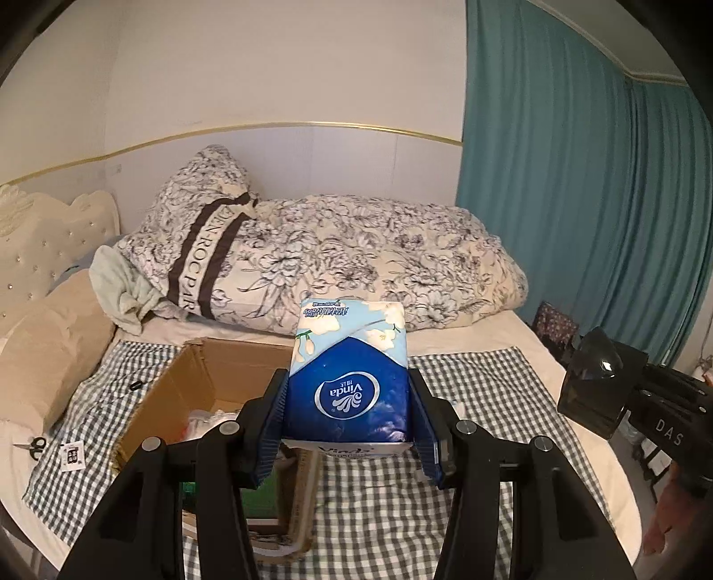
the spot at 231,192 observed depth: 78.4 cm.
depth reading for the spot at 314,106: 102.4 cm.
camera depth of the spot at 111,297: 55.2 cm.
the spot at 439,144 distance from viewpoint: 110.4 cm.
distance camera to the spot at 555,170: 113.1 cm.
